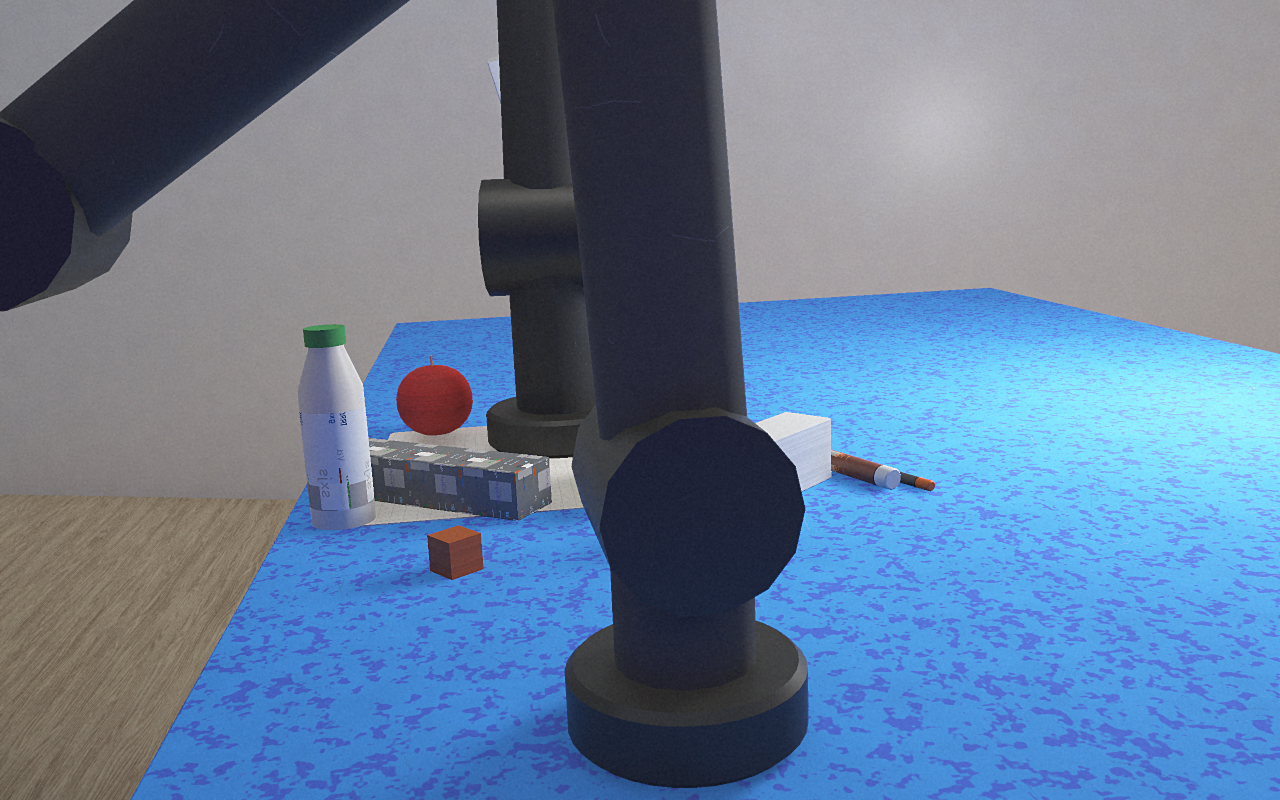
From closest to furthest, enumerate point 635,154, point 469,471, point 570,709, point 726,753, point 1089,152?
point 635,154 → point 726,753 → point 570,709 → point 469,471 → point 1089,152

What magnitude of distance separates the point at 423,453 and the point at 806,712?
0.46 m

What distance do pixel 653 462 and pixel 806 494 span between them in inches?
17.29

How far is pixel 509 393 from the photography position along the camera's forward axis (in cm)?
127.4

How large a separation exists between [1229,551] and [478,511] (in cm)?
52.2

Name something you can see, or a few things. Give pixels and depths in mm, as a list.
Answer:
- box [459, 479]: 824 mm

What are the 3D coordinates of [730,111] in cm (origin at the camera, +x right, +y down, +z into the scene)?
(27.4, -87.4, 324.3)

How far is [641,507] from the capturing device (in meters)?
0.43

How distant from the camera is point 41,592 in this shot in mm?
3031

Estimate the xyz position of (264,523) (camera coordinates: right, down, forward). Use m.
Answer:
(-1.248, 0.411, 3.557)

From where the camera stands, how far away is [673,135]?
41.6cm

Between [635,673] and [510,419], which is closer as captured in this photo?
[635,673]

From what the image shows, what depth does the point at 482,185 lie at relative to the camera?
96.8 centimetres

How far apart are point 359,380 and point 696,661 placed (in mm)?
432

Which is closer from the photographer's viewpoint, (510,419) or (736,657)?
(736,657)

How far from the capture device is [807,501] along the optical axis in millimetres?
828

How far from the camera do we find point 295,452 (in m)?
3.77

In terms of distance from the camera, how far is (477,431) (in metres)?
1.09
